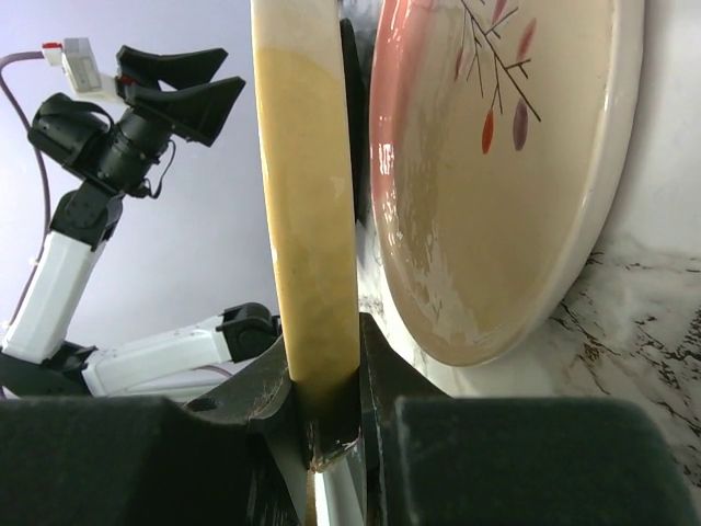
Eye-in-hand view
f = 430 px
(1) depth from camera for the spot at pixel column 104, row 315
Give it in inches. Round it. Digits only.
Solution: 35
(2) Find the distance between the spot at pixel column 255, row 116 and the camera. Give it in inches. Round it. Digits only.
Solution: 32
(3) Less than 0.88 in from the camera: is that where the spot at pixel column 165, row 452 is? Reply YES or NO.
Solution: NO.
